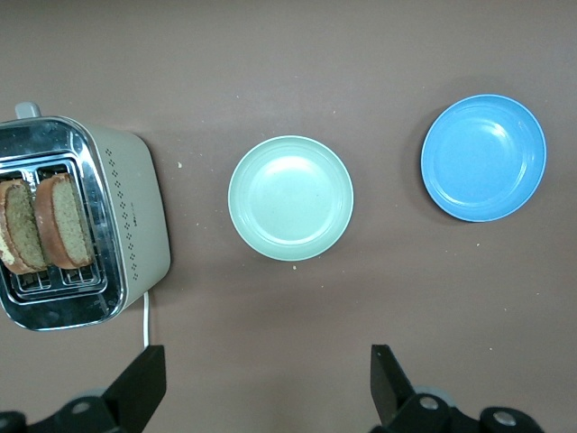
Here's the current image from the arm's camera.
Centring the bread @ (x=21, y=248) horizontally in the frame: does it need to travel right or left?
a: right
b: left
a
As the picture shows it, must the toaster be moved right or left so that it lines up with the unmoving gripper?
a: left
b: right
b
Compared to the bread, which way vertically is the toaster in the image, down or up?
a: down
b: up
b
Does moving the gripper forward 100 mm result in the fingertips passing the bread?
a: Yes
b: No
b
